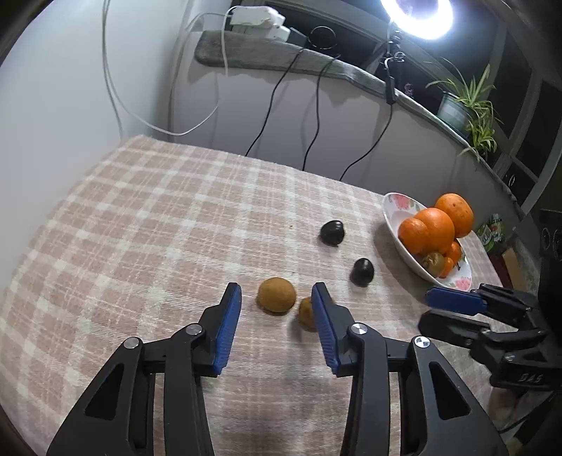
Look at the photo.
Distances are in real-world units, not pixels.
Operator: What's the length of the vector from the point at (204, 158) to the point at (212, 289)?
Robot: 7.5 inches
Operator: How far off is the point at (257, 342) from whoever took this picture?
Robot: 5.1 inches
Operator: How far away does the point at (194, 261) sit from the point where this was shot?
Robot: 6.3 inches
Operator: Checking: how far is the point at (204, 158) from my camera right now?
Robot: 10.4 inches
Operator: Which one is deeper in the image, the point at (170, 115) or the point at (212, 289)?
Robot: the point at (170, 115)
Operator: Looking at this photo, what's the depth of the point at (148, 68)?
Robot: 9.2 inches
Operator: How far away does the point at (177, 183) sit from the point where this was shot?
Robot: 8.5 inches
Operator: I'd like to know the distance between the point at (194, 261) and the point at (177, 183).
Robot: 4.2 inches
